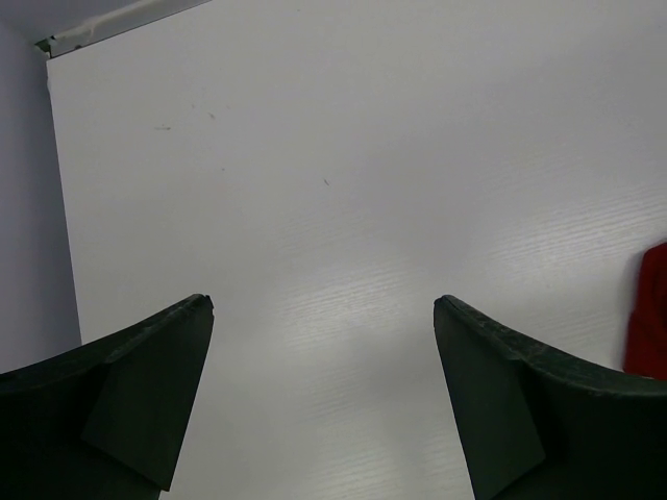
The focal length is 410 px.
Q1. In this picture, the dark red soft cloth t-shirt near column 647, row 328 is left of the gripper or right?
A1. right

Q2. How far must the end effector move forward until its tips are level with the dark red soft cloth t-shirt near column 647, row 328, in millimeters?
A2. 70 mm

